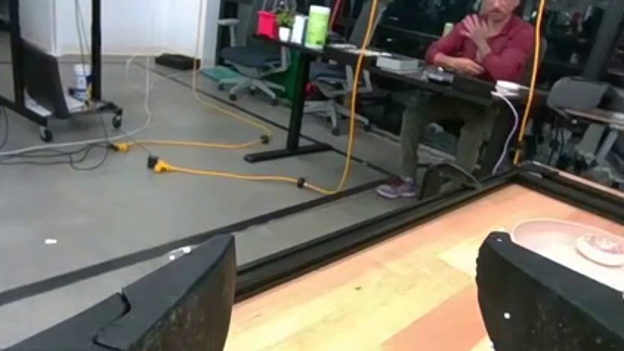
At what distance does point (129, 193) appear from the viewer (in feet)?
7.327

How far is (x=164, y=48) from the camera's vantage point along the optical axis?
409.9 cm

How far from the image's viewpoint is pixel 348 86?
337.3cm

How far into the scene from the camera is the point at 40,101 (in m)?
2.602

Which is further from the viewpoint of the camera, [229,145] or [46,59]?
[229,145]

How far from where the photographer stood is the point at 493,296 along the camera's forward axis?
9.5 centimetres

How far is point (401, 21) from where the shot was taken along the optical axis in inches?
141.52

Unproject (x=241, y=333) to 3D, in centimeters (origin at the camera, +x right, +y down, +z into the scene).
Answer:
(-5.1, 11.6, 35.0)

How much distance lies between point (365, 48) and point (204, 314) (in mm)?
2408

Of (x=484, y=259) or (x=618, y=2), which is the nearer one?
(x=484, y=259)

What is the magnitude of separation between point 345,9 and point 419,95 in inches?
55.42

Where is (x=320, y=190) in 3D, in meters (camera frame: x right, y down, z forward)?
(0.043, 0.080, 2.588)

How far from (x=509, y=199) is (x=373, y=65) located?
5.026 feet

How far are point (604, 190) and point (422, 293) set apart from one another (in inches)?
20.72

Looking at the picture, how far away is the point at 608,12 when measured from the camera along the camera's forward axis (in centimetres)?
103.0

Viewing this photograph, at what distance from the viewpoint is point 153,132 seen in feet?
9.899

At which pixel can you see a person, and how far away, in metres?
(481, 30), 2.155 metres

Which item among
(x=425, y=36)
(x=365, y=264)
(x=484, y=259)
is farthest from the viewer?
(x=425, y=36)
